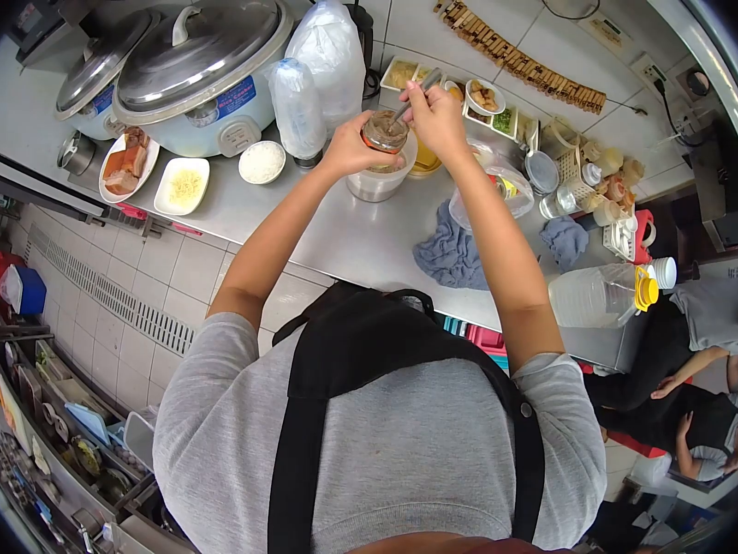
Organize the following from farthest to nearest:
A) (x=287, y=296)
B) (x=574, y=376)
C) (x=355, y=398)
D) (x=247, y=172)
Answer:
(x=287, y=296) > (x=247, y=172) > (x=574, y=376) > (x=355, y=398)

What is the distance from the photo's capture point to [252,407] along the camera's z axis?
0.607ft

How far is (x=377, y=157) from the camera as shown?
1.286 ft

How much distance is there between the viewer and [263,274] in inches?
14.16

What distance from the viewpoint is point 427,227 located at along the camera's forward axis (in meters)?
0.683

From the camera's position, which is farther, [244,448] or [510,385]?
[510,385]

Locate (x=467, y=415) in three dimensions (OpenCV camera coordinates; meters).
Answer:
(0.079, 0.111, 0.200)

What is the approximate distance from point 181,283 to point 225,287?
1285 millimetres

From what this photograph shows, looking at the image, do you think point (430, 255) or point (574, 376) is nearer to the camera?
point (574, 376)

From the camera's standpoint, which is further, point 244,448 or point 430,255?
point 430,255

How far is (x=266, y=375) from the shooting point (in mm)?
214

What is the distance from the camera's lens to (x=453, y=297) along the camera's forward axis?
625mm

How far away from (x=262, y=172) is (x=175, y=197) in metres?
0.255

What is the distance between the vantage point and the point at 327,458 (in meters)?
0.154

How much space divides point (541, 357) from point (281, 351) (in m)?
0.263

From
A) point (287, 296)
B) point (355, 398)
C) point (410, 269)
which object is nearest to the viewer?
point (355, 398)

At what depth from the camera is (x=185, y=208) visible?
56.7 cm

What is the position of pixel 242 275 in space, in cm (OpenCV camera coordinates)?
(-16.5, -0.1, 34.5)

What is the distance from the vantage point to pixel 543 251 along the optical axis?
0.666m

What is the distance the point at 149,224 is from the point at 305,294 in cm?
96.1

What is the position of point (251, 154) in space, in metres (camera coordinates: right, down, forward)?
(-0.255, -0.265, 0.538)

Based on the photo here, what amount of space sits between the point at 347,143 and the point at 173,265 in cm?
142.4

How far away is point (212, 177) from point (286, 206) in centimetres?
38.2
